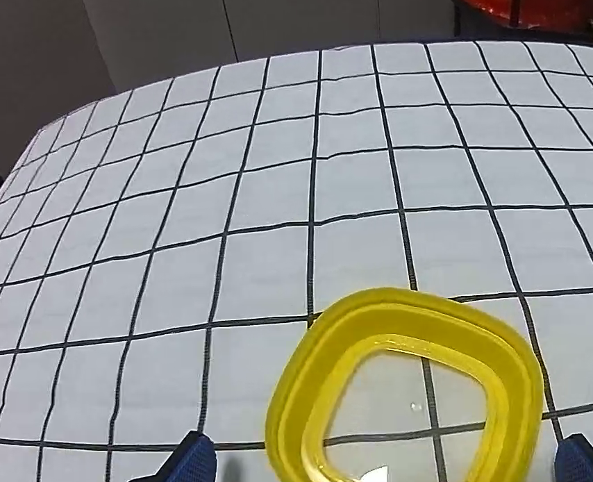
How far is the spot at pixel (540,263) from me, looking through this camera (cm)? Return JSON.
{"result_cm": 14.5}
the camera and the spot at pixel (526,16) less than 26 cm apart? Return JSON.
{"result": false}
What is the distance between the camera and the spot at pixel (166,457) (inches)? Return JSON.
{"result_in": 5.0}
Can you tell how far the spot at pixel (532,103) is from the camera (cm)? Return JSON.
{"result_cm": 22.6}
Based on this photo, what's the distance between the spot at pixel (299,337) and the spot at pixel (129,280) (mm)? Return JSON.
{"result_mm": 91}
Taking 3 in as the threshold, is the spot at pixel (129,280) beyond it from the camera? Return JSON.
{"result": true}
